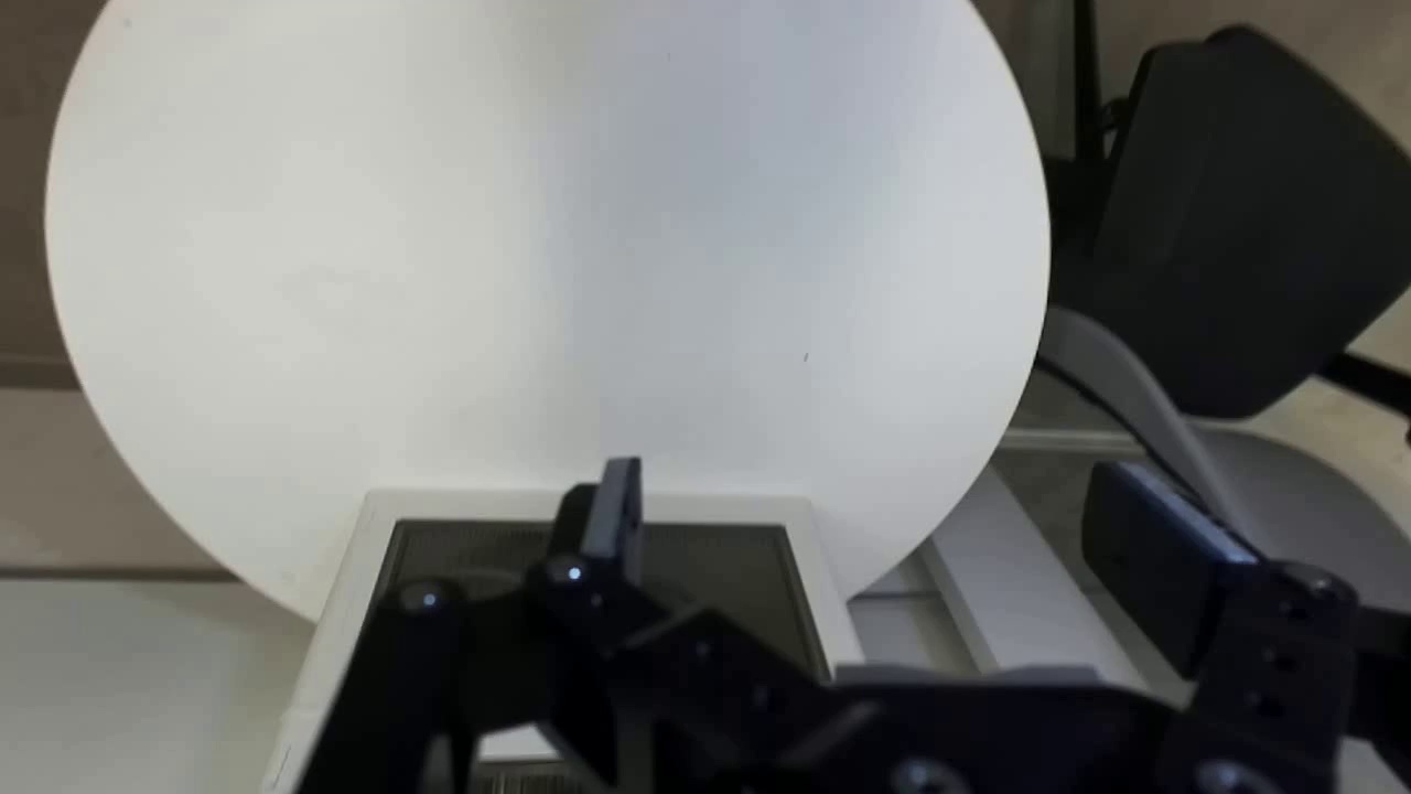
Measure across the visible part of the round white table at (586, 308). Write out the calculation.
True size ≈ 91.1 cm
Edge pixels: (57, 308), (1043, 308)
Size in the image = 1043 - 57 = 986 px
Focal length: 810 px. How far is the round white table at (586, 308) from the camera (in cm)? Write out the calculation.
Distance from the camera = focal length * true size / size in the image = 810 * 91.1 / 986 = 74.8 cm
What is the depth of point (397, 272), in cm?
72.1
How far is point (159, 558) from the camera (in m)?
1.10
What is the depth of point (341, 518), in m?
0.86
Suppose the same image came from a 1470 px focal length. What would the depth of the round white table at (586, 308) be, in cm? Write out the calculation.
Distance from the camera = focal length * true size / size in the image = 1470 * 91.1 / 986 = 135.8 cm
